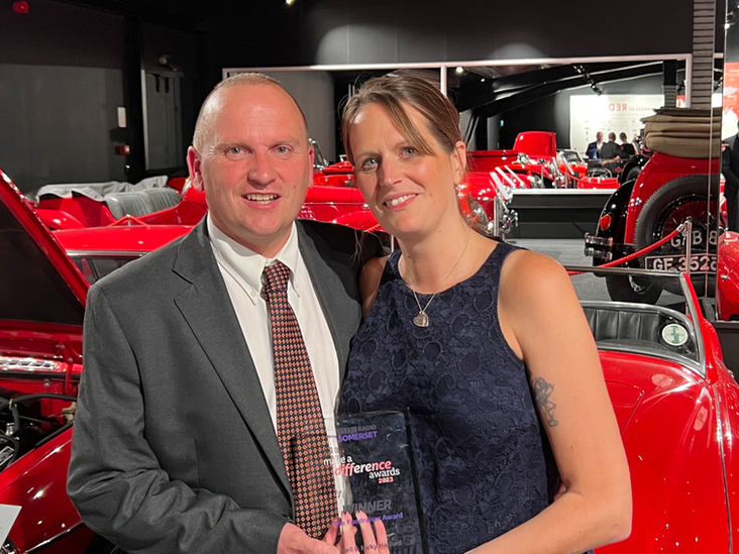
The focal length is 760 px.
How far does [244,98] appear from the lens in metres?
1.61

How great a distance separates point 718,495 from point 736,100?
3.12 meters

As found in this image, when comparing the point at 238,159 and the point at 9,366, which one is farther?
the point at 9,366

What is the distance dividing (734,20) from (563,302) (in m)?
3.84

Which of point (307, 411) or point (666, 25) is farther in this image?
point (666, 25)

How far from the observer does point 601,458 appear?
4.72 ft

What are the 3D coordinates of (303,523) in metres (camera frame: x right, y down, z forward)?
(-0.13, 0.49, 1.50)

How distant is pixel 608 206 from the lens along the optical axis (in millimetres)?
8059

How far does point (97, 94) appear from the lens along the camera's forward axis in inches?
460

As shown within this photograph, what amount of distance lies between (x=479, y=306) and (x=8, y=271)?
1424 mm

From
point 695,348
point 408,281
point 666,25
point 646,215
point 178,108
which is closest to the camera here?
point 408,281

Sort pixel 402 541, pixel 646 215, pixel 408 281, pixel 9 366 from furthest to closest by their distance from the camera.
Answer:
pixel 646 215, pixel 9 366, pixel 408 281, pixel 402 541

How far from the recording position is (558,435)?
4.79 ft

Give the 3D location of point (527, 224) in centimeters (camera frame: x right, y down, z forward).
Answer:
(251, -83, 1200)

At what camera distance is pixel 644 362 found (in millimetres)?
2891

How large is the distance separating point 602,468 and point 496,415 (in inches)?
8.7

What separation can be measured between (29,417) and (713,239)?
4.45m

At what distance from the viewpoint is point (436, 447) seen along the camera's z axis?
5.11 ft

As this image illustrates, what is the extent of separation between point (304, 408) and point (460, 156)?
0.65 meters

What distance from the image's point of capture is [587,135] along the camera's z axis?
11.6m

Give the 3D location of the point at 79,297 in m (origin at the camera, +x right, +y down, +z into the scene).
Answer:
(-0.84, 0.06, 2.18)

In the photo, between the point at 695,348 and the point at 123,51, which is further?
the point at 123,51

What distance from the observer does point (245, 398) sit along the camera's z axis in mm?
1509
